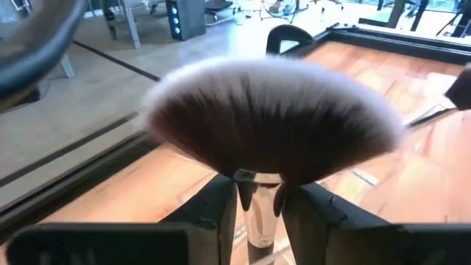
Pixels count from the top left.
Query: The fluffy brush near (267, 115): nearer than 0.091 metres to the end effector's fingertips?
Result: Yes
